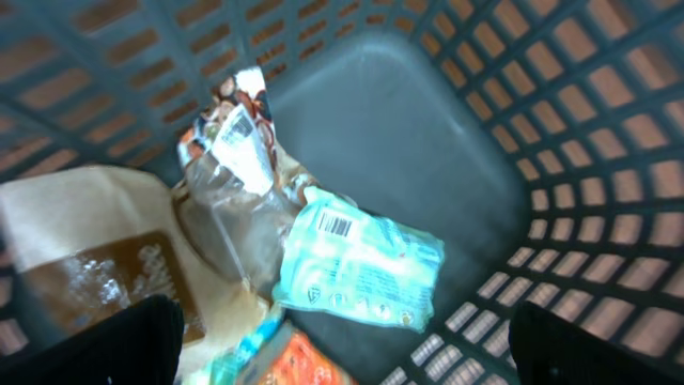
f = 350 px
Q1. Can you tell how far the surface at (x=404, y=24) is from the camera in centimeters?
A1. 29.1

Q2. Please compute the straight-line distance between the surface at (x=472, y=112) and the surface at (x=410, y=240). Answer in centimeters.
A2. 13.0

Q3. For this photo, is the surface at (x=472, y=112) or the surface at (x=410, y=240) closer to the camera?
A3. surface at (x=410, y=240)

